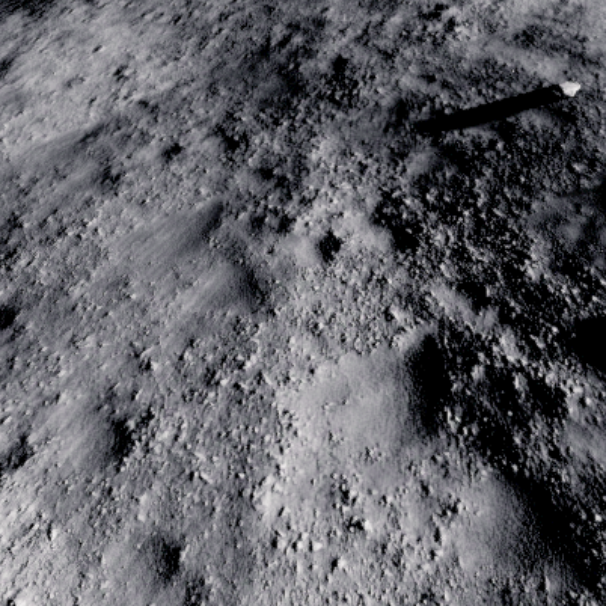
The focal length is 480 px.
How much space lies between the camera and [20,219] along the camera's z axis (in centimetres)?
815

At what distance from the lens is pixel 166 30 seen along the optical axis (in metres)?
12.6

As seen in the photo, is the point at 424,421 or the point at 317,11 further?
the point at 317,11

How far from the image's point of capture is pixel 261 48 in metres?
11.4

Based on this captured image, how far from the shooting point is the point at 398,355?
5008 mm

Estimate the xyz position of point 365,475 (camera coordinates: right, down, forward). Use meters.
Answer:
(0.56, 1.50, 4.10)

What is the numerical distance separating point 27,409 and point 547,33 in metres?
11.9

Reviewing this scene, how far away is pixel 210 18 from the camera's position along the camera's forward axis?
12.7 m

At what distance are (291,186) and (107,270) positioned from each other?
9.50 feet

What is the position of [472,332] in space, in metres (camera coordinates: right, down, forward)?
(1.89, 0.33, 5.14)

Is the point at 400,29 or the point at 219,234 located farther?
the point at 400,29

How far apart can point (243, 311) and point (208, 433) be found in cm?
160

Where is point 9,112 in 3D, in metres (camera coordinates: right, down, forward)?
(-5.84, -3.84, 10.68)

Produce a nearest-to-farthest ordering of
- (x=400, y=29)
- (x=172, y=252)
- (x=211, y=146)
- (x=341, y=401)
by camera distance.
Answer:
(x=341, y=401)
(x=172, y=252)
(x=211, y=146)
(x=400, y=29)

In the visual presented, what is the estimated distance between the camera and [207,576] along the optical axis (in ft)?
12.2

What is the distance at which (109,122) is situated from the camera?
10.1 m

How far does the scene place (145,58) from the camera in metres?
11.8

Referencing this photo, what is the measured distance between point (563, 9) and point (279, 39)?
6860 millimetres

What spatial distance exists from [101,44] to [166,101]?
3425mm

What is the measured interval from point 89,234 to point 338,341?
14.6ft

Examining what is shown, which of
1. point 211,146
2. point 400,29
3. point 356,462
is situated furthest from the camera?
point 400,29

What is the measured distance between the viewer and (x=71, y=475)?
183 inches

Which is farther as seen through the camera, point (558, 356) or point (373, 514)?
point (558, 356)
